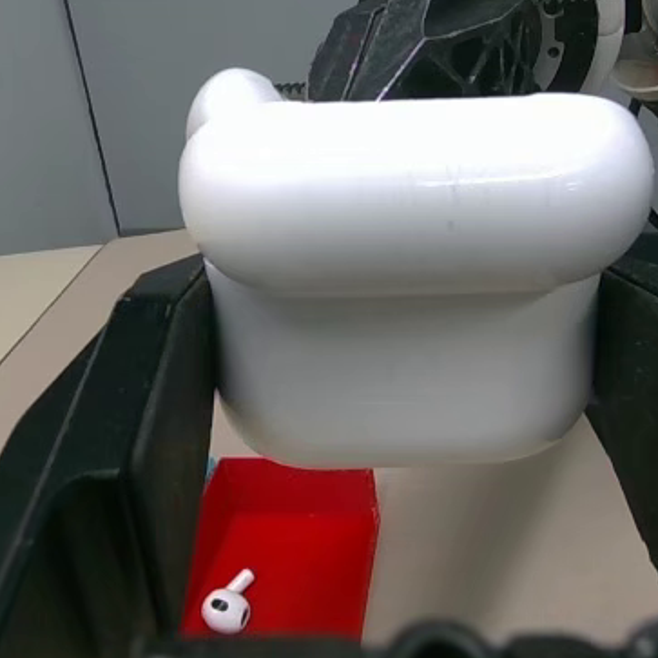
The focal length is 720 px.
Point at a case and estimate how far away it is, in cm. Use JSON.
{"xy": [414, 276], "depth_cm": 7.5}
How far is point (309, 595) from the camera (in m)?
0.295
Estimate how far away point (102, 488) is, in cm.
6.1
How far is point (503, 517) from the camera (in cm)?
32.4
